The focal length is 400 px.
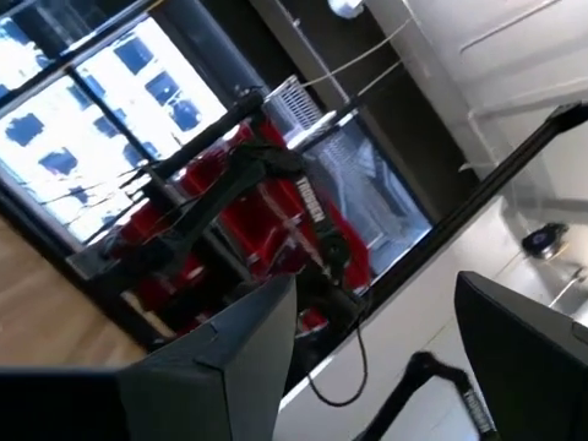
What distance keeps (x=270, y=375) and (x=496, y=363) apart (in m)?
0.04

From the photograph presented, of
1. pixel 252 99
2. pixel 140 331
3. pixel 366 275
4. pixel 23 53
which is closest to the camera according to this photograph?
pixel 140 331

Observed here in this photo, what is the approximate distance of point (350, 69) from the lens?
3.31 metres

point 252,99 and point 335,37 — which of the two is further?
point 335,37

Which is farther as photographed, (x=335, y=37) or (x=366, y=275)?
(x=335, y=37)

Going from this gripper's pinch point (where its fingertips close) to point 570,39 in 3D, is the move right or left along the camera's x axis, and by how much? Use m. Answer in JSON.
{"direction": "right", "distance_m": 1.511}

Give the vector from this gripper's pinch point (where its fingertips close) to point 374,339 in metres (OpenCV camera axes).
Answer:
(0.622, 0.930, 2.986)

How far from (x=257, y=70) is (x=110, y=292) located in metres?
2.88

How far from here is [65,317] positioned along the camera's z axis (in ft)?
2.00

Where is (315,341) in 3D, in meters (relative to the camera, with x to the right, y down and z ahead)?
(0.046, 0.248, 0.809)

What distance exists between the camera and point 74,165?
3.10 metres

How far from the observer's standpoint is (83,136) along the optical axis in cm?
309.9

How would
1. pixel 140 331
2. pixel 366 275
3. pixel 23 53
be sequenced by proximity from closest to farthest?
pixel 140 331 < pixel 366 275 < pixel 23 53

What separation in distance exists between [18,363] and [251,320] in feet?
1.66

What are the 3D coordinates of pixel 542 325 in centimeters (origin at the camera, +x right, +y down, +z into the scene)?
(4.5, 1.9, 6.7)

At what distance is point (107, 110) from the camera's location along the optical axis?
3.12 m

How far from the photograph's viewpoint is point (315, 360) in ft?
2.67

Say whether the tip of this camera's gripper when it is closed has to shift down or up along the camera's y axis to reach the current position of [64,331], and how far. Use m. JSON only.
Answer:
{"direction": "down", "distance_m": 0.135}

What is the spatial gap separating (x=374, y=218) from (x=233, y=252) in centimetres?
206.6

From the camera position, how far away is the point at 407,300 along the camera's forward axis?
3149 millimetres

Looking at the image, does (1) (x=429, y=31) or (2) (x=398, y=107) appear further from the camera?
(2) (x=398, y=107)

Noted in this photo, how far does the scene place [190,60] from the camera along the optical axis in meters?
3.21

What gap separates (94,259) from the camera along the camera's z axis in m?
0.78

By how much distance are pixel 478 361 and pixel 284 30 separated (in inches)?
138.17

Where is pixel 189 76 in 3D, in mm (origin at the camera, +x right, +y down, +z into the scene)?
(-822, -1143, 3240)

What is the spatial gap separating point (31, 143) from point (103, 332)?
294.1 cm

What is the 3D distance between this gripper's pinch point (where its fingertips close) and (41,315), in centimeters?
59.4
